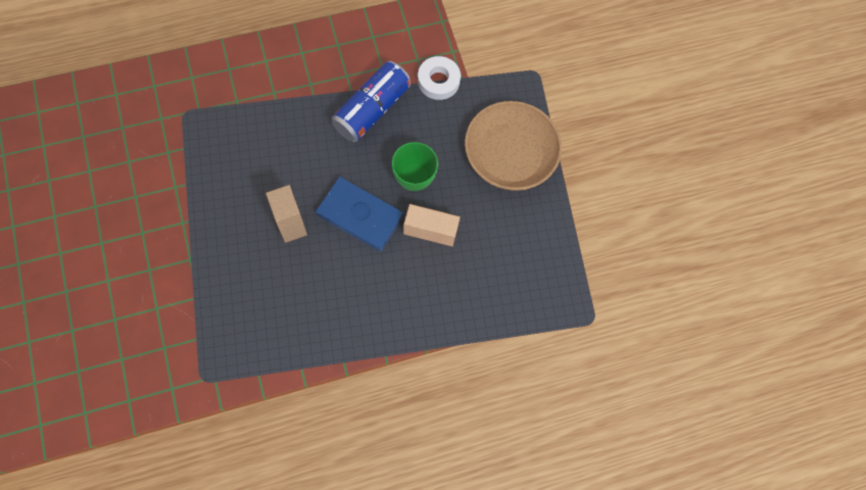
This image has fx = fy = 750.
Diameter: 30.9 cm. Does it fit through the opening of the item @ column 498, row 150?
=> nope
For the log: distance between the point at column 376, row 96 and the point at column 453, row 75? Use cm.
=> 13.9 cm
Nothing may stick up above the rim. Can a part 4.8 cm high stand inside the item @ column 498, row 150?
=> nope
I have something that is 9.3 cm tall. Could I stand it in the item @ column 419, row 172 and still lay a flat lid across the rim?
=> nope
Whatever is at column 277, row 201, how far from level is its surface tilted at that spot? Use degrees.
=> 0 deg
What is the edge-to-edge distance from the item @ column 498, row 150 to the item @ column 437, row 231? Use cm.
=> 7.7 cm
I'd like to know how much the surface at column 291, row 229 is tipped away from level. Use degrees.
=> 90 deg
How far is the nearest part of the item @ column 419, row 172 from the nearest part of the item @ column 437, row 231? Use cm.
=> 2.8 cm
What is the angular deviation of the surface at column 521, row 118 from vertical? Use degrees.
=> 49 deg
